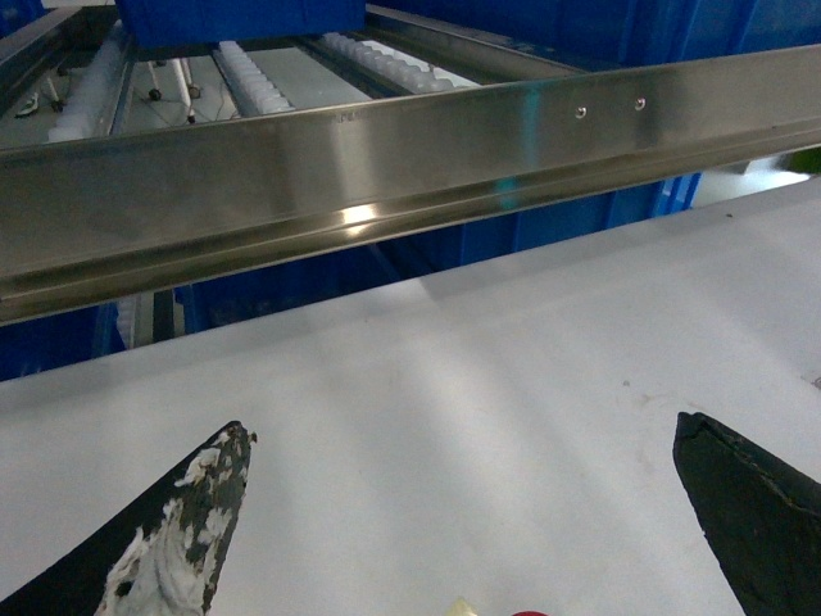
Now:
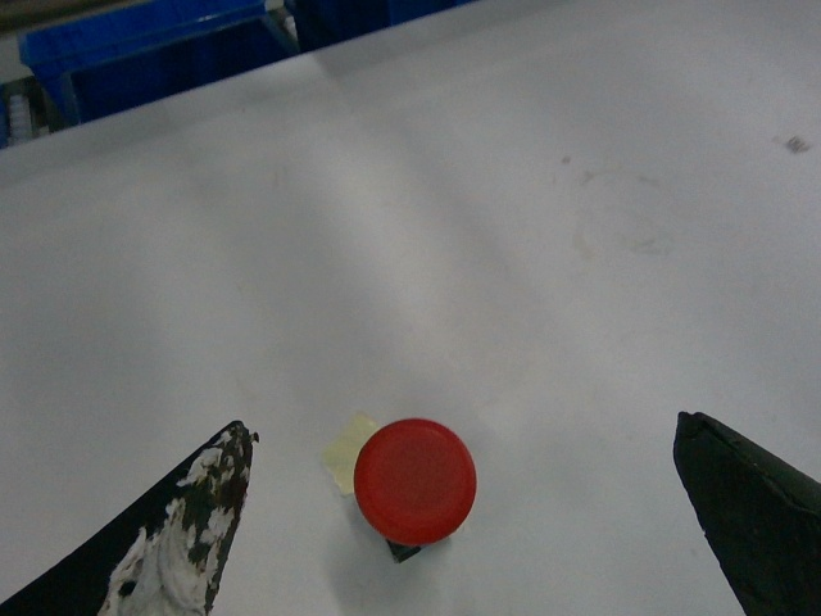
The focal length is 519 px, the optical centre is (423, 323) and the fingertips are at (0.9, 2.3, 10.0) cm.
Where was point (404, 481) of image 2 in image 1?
out of view
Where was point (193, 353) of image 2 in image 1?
[321, 528]
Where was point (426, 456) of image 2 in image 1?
out of view
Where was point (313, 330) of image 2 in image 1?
[421, 517]
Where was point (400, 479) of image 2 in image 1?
out of view
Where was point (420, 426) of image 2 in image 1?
out of view
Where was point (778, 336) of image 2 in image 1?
out of view
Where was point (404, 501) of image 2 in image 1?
out of view
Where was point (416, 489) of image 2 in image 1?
out of view
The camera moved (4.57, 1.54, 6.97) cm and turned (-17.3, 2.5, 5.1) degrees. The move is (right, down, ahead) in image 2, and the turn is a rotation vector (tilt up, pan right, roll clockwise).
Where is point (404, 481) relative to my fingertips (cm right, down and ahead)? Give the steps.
In image 1: out of view, so can't triangulate
Estimated depth: about 15.6 cm
Right of the camera = (x - centre x) * depth / focal length = (404 - 423) * 15.6 / 519 = -0.6 cm
Down from the camera = (y - centre y) * depth / focal length = (481 - 323) * 15.6 / 519 = 4.7 cm
Offset = (right, down, depth) - fingertips = (-0.6, 4.7, 15.6) - (0.9, 2.3, 10.0) = (-1.5, 2.4, 5.6) cm
If I closed now, would that point be between the fingertips? no
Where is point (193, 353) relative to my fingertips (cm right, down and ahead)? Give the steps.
In image 1: (321, 528)
Lens distortion: small
With the camera's turn undone = (321, 528) rotated by (17.3, -2.5, -5.1) degrees = (316, 371)
Parallax in x = 316 - 193 = 123 px
Pixels from centre = 316 - 423 = -107 px
Depth = (focal length * move right - pixels from centre * move ahead) / parallax = (519 * 4.57 - (-107) * 6.97) / 123 = (2371.83 - (-745.79)) / 123 = 3117.62 / 123 = 25.3 cm
Right of the camera = (x - centre x) * depth / focal length = (193 - 423) * 25.3 / 519 = -11.2 cm
Down from the camera = (y - centre y) * depth / focal length = (353 - 323) * 25.3 / 519 = 1.5 cm
Offset = (right, down, depth) - fingertips = (-11.2, 1.5, 25.3) - (0.9, 2.3, 10.0) = (-12.1, -0.8, 15.3) cm
If I closed now, would that point be between the fingertips? no
